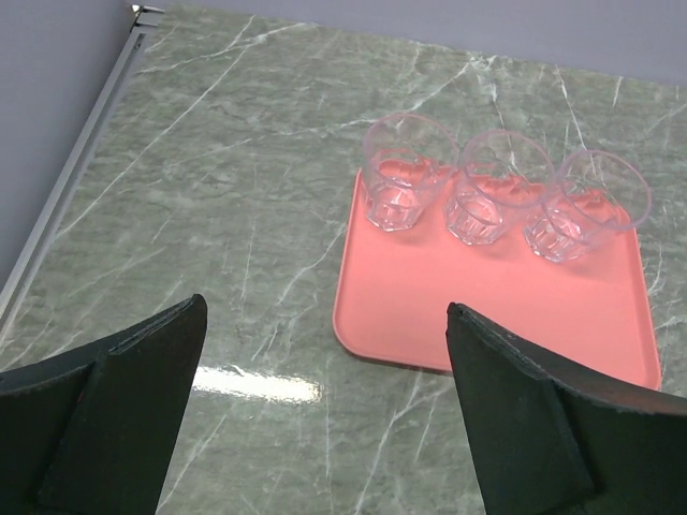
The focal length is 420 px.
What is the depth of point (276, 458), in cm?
33.8
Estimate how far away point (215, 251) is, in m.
0.410
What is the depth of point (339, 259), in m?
0.418
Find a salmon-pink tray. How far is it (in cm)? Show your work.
Position in the image: (583, 308)
Opposite edges: (342, 262), (649, 312)
Span in pixels = sqrt((649 - 342)^2 + (312 - 262)^2) = 311 px
Physical span ≈ 30.7 cm
Distance from the camera = focal length * physical span / span in pixels = 420 * 30.7 / 311 = 41.5 cm
